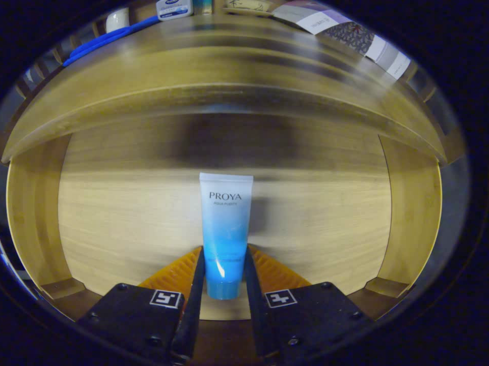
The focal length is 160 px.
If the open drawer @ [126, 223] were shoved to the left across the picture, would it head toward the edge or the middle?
the edge
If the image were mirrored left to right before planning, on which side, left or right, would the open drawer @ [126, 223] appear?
right
